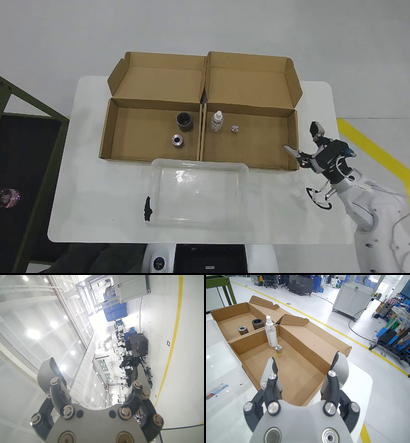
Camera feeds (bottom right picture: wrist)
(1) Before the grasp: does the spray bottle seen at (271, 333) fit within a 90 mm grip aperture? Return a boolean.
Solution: true
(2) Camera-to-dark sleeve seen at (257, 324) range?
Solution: around 342 mm
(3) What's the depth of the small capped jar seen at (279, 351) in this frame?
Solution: around 310 mm
